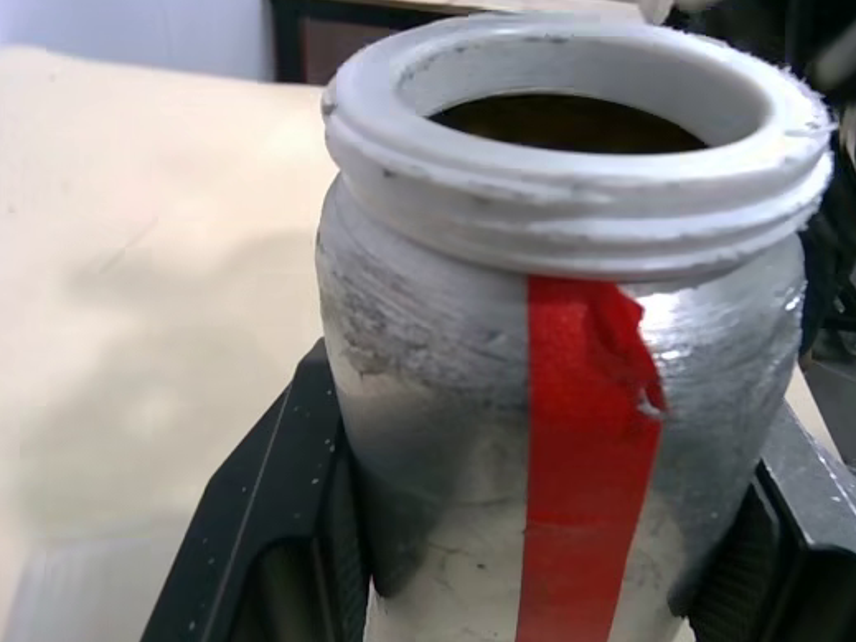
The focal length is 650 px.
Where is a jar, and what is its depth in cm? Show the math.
Position in the image: (558, 464)
Opposite edges: (329, 355), (794, 355)
Apparent span = 794 − 329 = 465 px
Actual span ≈ 4.2 cm
Distance from the camera = focal length × actual span / apparent span = 650 × 4.2 / 465 = 5.9 cm
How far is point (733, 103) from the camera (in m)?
0.06
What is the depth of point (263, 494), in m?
0.06
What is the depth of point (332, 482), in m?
0.06
